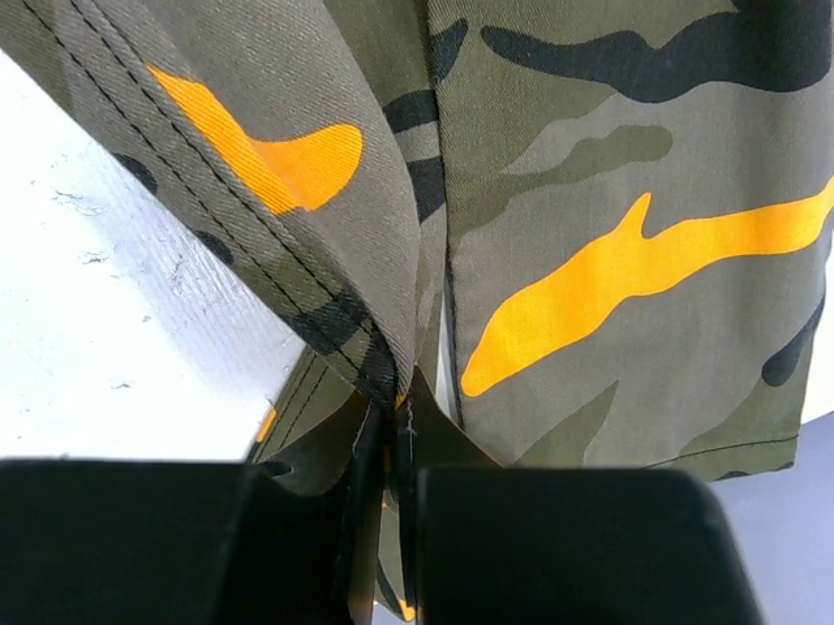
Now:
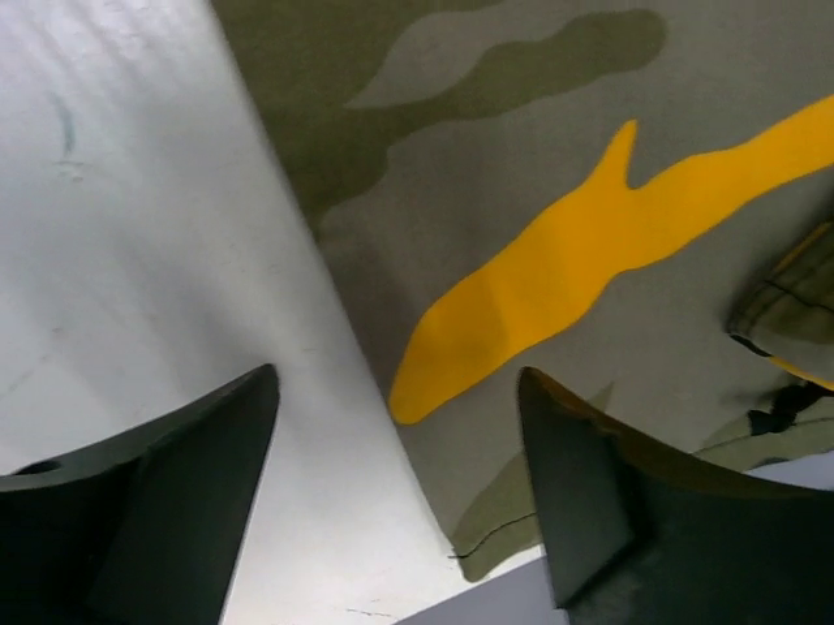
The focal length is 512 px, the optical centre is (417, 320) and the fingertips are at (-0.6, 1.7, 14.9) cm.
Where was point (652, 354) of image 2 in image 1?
[648, 364]
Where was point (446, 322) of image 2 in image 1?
[509, 319]
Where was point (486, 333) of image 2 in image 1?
[534, 332]
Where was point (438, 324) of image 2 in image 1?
[504, 320]
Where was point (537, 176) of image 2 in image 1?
[587, 221]
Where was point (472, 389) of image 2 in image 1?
[517, 375]
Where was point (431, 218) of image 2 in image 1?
[517, 242]
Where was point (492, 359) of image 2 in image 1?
[535, 352]
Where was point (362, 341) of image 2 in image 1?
[453, 327]
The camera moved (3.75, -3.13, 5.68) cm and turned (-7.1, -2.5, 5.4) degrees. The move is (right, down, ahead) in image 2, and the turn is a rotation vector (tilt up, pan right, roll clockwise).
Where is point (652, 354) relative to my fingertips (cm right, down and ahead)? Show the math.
Match in image 1: (648, 364)
Lens distortion: small
Corrected for the turn = (648, 364) rotated by (7.1, 2.5, -5.4) degrees = (676, 277)
Parallax in y = 277 - 354 = -77 px
Pixels from centre = 277 - 320 = -43 px
Depth = (focal length · move down - pixels from centre · move ahead) / parallax = (512 · (-3.13) - (-43) · 5.68) / (-77) = (-1602.56 - (-244.24)) / (-77) = -1358.32 / (-77) = 17.6 cm
Right of the camera = (x - centre x) · depth / focal length = (652 - 417) · 17.6 / 512 = 8.1 cm
Down from the camera = (y - centre y) · depth / focal length = (354 - 320) · 17.6 / 512 = 1.2 cm
Offset = (right, down, depth) - fingertips = (8.1, 1.2, 17.6) - (-0.6, 1.7, 14.9) = (8.7, -0.5, 2.7) cm
Between the fingers? no
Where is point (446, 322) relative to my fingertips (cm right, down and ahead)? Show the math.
Match in image 1: (509, 319)
Lens distortion: small
Corrected for the turn = (509, 319) rotated by (7.1, 2.5, -5.4) degrees = (530, 245)
Parallax in x = 530 - 446 = 84 px
Pixels from centre = 530 - 417 = 113 px
Depth = (focal length · move right - pixels from centre · move ahead) / parallax = (512 · 3.75 - 113 · 5.68) / 84 = (1920 - 641.84) / 84 = 1278.16 / 84 = 15.2 cm
Right of the camera = (x - centre x) · depth / focal length = (446 - 417) · 15.2 / 512 = 0.9 cm
Down from the camera = (y - centre y) · depth / focal length = (322 - 320) · 15.2 / 512 = 0.1 cm
Offset = (right, down, depth) - fingertips = (0.9, 0.1, 15.2) - (-0.6, 1.7, 14.9) = (1.5, -1.6, 0.3) cm
Between the fingers? maybe
